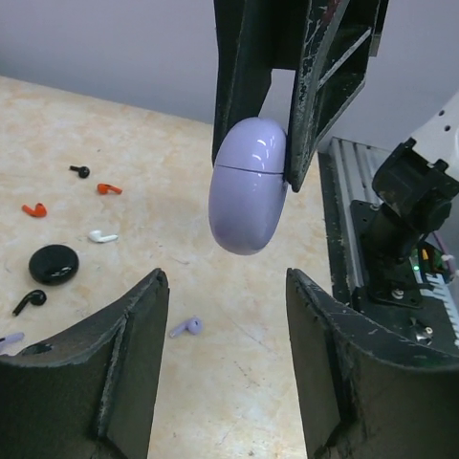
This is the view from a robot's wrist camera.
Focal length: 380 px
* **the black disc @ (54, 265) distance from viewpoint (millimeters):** 383
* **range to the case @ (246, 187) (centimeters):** 11.5
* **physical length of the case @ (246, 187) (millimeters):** 46
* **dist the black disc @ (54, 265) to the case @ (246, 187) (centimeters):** 32.8
